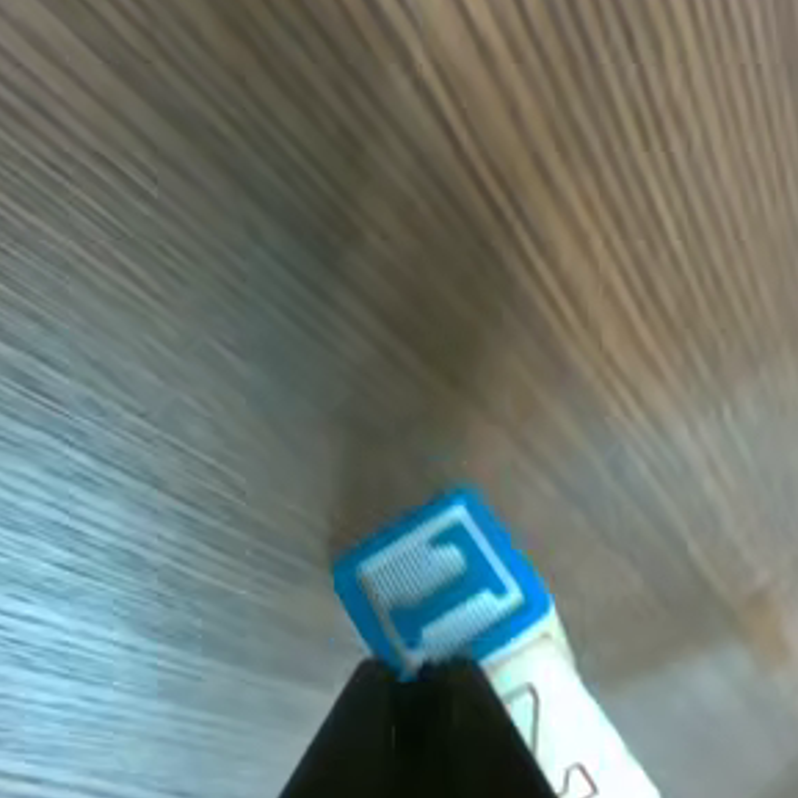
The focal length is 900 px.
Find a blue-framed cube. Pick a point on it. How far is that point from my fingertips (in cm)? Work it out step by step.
Where the fingertips would meet: pixel (415, 703), depth ≈ 9.5 cm
Blue-framed cube: pixel (443, 592), depth ≈ 14.8 cm
Forward = object depth - fingertip depth = 14.8 - 9.5 = 5.3 cm
Right of the fingertips ≈ 0.4 cm
Down from the fingertips ≈ 0.0 cm
Distance = sqrt(forward^2 + right^2 + down^2) = sqrt(5.3^2 + 0.4^2 + 0.0^2) = 5.3 cm
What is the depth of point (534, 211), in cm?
12.7
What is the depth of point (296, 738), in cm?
19.5
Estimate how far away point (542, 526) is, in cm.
18.5
